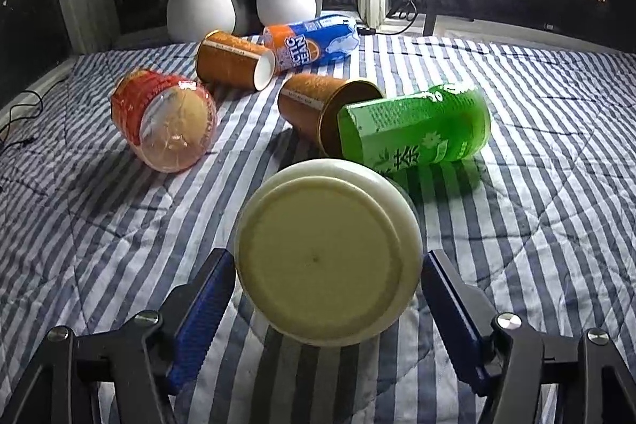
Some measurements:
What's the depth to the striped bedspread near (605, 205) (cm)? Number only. 22.7
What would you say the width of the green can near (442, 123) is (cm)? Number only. 5.7
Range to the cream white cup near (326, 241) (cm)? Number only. 11.0
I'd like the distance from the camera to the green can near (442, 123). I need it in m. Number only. 0.247
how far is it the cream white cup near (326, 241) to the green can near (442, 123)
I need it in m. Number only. 0.175
